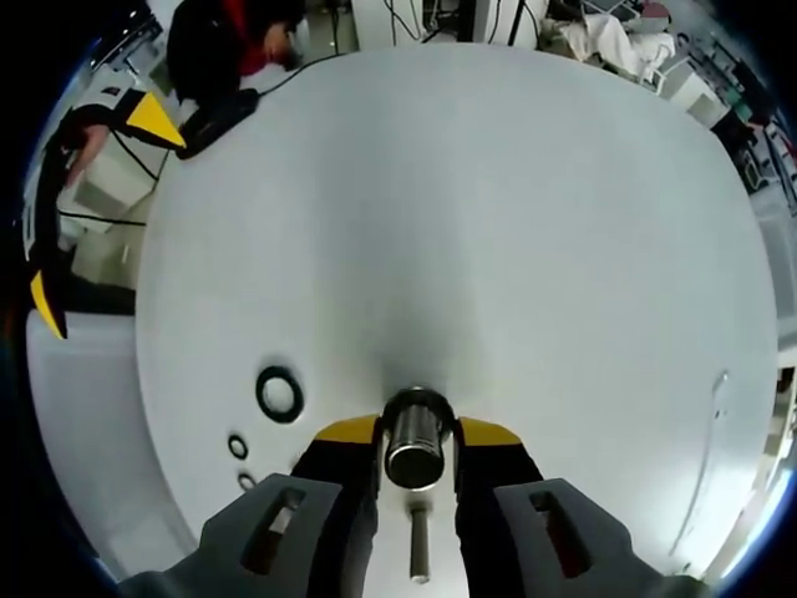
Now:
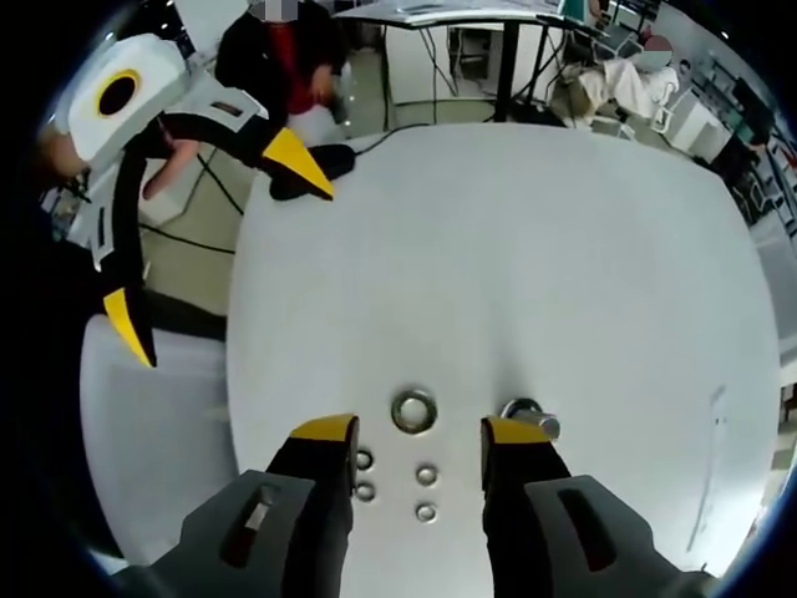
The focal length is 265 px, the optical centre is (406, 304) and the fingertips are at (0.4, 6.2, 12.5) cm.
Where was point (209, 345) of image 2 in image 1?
[124, 323]
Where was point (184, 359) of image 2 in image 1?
[103, 340]
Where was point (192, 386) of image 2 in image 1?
[114, 366]
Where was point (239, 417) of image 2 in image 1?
[151, 398]
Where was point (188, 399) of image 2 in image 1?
[113, 379]
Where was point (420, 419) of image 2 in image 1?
[286, 403]
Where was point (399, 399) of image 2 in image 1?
[262, 378]
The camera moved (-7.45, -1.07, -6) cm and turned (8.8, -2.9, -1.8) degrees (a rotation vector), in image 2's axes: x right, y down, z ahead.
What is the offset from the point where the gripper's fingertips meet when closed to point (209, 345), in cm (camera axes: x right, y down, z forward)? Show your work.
In image 1: (124, 323)
Lens distortion: too large to triangulate
Depth ≈ 21.4 cm
Right of the camera ≈ -20.1 cm
Down from the camera ≈ 4.2 cm
From the fingertips = (right, down, depth) - fingertips = (-20.1, 4.2, 21.4) - (0.4, 6.2, 12.5) = (-20.5, -2.0, 8.9) cm
Between the fingers? no
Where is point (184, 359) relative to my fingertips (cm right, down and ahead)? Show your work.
In image 1: (103, 340)
Lens distortion: too large to triangulate
Depth ≈ 19.0 cm
Right of the camera ≈ -22.0 cm
Down from the camera ≈ 5.5 cm
From the fingertips = (right, down, depth) - fingertips = (-22.0, 5.5, 19.0) - (0.4, 6.2, 12.5) = (-22.4, -0.7, 6.5) cm
Between the fingers? no
